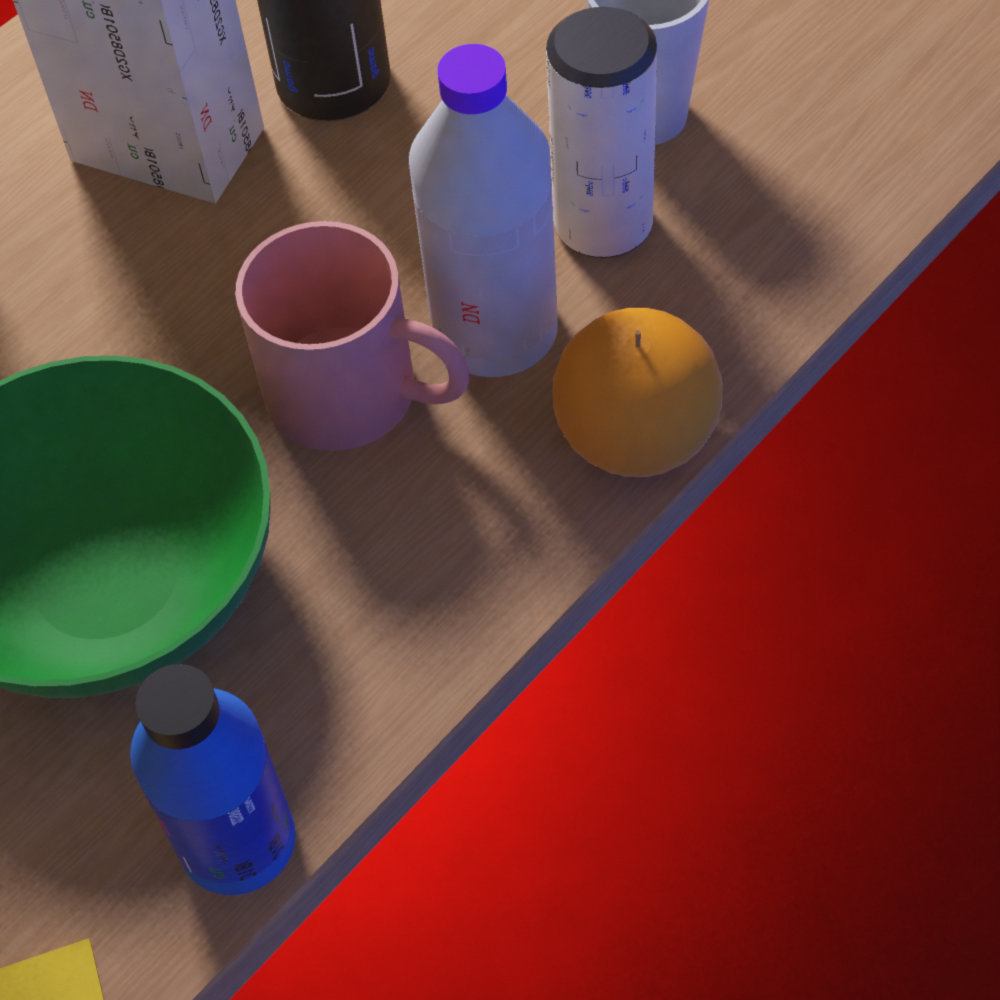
Input: How much distance separates the camera from the bottle at pixel (210,782)?
A. 74 centimetres
B. 28 centimetres
C. 17 centimetres
D. 45 centimetres
Output: A.
Input: How much distance separates the camera from the mug at pixel (326,305)?
A. 45 centimetres
B. 97 centimetres
C. 21 centimetres
Output: B.
Input: How much distance separates the camera from the can at pixel (602,129)?
A. 39 centimetres
B. 92 centimetres
C. 141 centimetres
D. 60 centimetres
Output: B.
Input: How much distance separates the camera from pixel (950,261)?
A. 113 centimetres
B. 308 centimetres
C. 68 centimetres
D. 186 centimetres
Output: D.
Input: How much distance separates the camera from pixel (193,768)?
A. 106 centimetres
B. 73 centimetres
Output: B.
Input: How much distance separates the camera from pixel (768,446)?
A. 84 centimetres
B. 764 centimetres
C. 367 centimetres
D. 176 centimetres
Output: D.
Input: what is distance between the bottle at pixel (210,782) and pixel (194,505)
A. 22 centimetres
B. 44 centimetres
Output: A.
